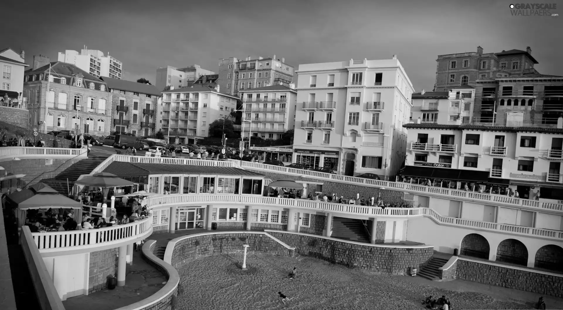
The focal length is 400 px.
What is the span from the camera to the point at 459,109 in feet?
189

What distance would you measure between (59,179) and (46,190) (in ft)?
47.6

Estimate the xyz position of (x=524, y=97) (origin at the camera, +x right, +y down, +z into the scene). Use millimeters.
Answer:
(32959, -7748, 54438)

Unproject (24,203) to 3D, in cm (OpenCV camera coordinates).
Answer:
(-973, 184, 1521)

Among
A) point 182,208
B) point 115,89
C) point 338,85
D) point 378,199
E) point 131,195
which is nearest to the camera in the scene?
point 131,195

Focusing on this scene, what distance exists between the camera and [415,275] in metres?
31.2

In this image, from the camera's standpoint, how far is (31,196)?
634 inches

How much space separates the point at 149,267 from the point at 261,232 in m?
13.0

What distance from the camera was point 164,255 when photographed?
23.8 meters

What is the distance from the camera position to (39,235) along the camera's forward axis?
14117mm

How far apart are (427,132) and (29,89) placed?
54.8 meters

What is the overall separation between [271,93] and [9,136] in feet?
147

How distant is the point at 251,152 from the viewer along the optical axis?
62844mm

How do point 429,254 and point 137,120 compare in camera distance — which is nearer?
point 429,254

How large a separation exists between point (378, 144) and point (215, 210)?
24685 mm

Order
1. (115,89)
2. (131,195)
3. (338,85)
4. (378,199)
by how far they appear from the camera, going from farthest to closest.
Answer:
(115,89) → (338,85) → (378,199) → (131,195)

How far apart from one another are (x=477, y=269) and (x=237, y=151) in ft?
114

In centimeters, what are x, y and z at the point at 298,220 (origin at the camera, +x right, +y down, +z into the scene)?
(152, 573, 3506)

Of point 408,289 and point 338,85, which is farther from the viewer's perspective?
point 338,85

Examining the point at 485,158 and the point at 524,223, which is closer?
the point at 524,223

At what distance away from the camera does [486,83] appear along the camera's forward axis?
58.9 meters

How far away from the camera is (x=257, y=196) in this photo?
1315 inches

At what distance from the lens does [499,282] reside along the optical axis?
30.5m
